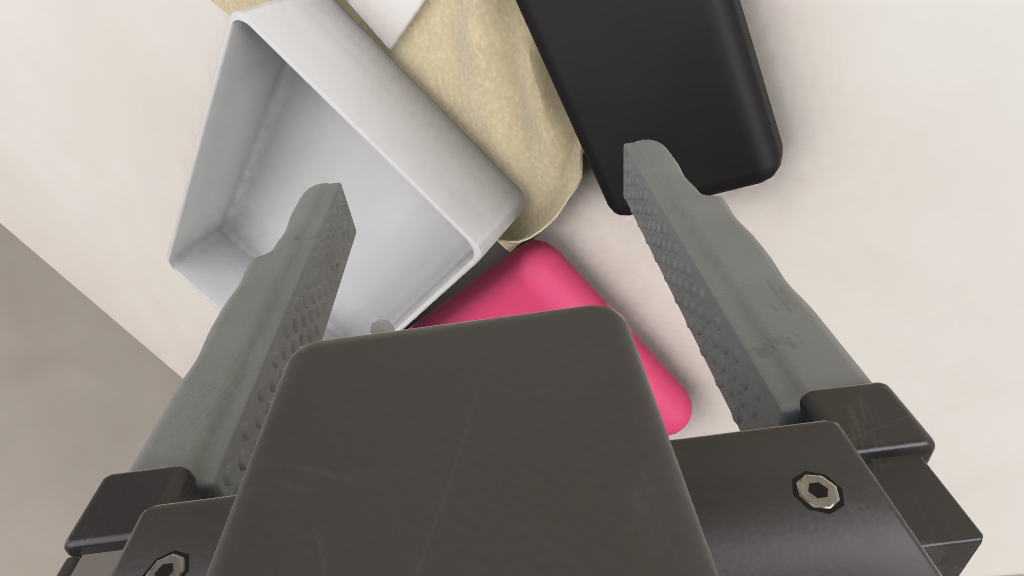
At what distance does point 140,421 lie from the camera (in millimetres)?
1728

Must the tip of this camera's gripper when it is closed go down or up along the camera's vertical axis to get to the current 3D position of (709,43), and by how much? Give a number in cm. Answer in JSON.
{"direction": "up", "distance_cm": 4.9}

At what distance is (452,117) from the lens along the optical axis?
0.881ft

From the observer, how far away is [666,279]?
130 mm

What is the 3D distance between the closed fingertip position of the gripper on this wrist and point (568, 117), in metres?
0.07

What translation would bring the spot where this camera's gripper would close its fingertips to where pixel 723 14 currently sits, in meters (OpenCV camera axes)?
(0.073, -0.056, 0.009)

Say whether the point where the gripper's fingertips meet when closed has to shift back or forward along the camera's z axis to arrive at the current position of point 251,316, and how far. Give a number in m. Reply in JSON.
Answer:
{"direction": "back", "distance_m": 0.055}

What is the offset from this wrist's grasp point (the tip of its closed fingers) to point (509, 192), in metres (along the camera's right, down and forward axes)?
(0.007, -0.016, 0.100)

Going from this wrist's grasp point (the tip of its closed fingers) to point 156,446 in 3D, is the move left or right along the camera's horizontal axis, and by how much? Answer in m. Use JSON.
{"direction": "left", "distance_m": 0.047}

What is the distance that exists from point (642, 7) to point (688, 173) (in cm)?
5.9

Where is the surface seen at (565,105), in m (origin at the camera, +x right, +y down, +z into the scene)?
(0.020, -0.070, 0.216)

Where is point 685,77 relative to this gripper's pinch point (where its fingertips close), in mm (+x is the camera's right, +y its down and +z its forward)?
(66, -41, 23)

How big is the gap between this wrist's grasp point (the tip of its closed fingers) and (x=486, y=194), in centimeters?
9.1

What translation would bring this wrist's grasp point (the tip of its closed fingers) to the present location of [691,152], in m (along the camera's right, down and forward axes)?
(0.072, -0.020, 0.037)

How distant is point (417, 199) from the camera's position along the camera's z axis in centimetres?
30.5

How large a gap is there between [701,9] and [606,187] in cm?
7.2

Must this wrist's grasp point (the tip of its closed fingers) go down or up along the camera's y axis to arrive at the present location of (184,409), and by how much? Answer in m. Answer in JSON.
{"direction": "down", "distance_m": 0.049}

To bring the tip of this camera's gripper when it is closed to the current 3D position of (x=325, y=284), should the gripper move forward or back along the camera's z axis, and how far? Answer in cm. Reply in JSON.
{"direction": "back", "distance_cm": 2.9}

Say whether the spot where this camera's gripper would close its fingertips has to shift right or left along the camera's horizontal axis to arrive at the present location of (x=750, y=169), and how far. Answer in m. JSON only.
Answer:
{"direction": "right", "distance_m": 0.091}

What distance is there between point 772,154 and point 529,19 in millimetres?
97
